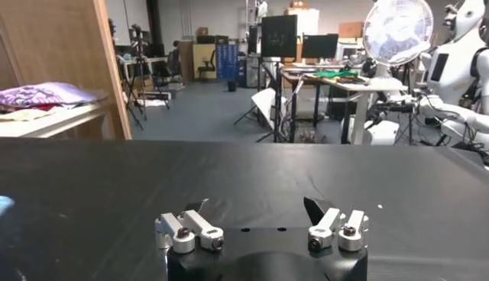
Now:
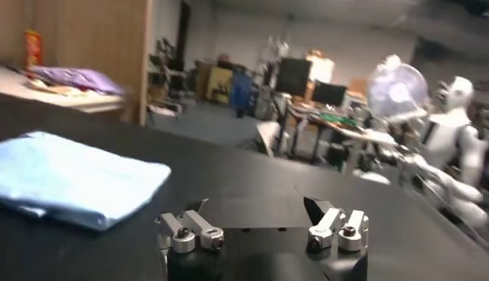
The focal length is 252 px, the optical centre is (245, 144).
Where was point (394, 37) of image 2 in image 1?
out of view
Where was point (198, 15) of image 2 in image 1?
out of view
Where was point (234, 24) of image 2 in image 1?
out of view
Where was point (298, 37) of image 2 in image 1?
out of view
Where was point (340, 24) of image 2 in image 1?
out of view
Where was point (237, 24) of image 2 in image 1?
out of view
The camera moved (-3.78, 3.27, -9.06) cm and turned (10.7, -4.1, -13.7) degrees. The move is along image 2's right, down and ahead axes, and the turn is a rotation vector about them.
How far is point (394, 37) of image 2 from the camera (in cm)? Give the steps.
In image 1: out of view, so can't triangulate
Estimated depth ≈ 554.0 cm
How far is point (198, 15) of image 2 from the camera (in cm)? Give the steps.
In image 1: out of view, so can't triangulate
Estimated depth ≈ 599.5 cm
